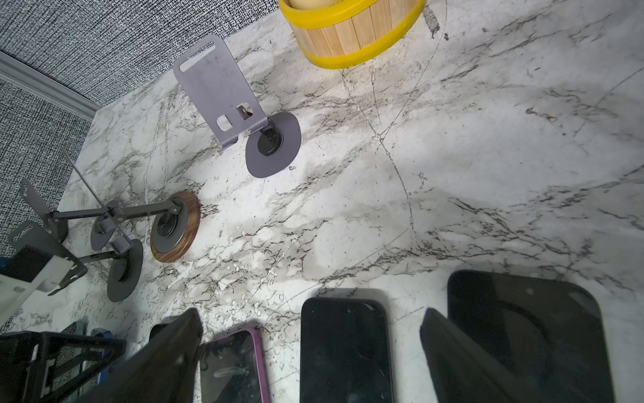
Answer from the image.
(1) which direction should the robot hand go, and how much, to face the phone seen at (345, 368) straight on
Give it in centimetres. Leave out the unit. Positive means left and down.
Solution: (-2.3, +9.7)
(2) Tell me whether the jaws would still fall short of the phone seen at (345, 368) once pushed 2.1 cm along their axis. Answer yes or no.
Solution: Yes.
